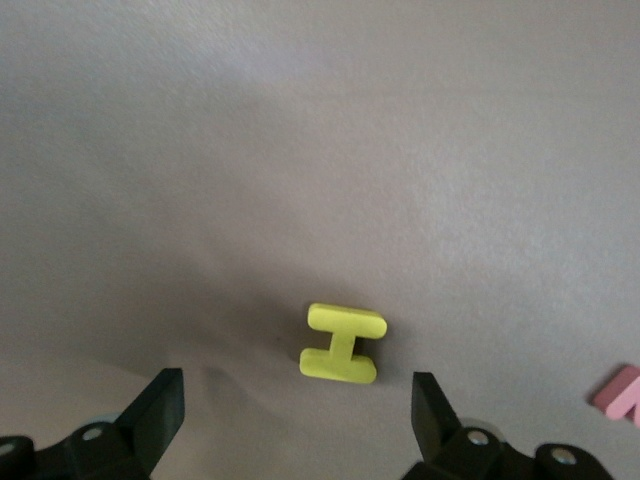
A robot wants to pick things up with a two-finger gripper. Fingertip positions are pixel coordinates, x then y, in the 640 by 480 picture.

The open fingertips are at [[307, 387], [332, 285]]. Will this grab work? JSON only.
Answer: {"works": true}

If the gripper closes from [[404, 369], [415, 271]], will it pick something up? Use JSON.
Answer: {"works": false, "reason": "misses"}

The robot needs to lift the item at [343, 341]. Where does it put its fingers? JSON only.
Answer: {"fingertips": [[347, 389], [361, 293]]}

